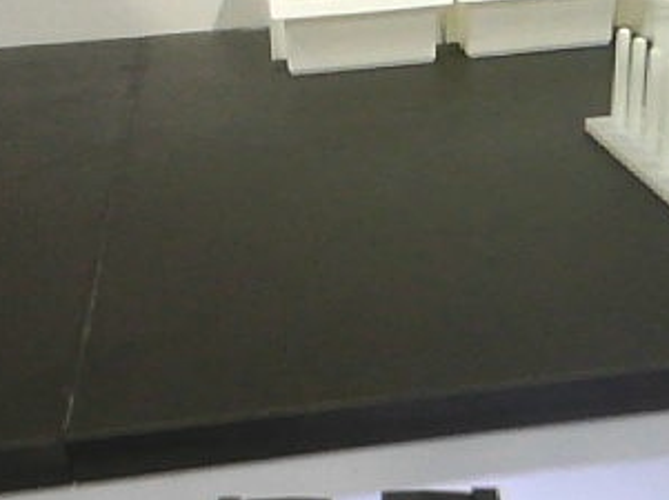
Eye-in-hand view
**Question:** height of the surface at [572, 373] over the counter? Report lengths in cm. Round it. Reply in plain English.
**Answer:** Its height is 0cm.

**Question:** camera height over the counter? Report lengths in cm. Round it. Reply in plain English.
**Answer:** The camera is at 26cm.

